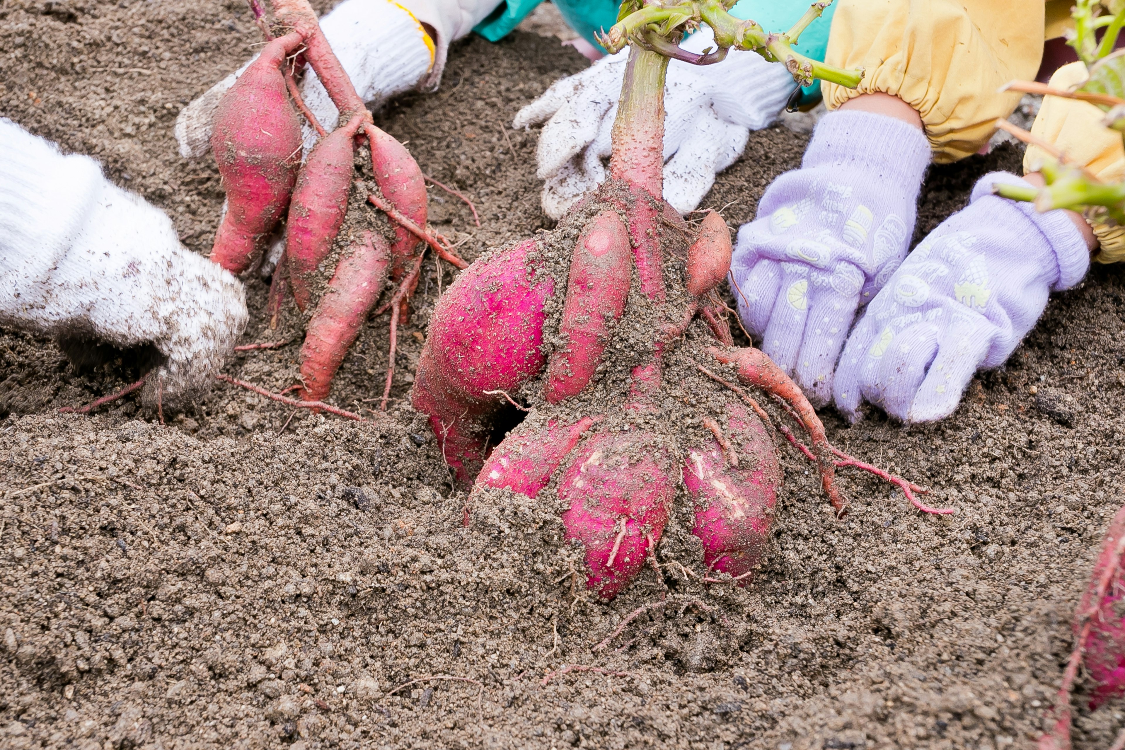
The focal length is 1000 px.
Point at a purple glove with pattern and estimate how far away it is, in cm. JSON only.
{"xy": [827, 240], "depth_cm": 60.6}
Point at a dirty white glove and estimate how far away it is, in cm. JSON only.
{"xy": [688, 123], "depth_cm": 70.4}
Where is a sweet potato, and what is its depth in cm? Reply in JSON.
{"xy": [480, 352], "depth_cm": 52.2}
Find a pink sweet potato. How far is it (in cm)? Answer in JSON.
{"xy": [255, 154], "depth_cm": 60.7}
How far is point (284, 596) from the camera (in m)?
0.474
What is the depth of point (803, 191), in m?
0.635
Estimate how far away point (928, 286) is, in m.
0.587
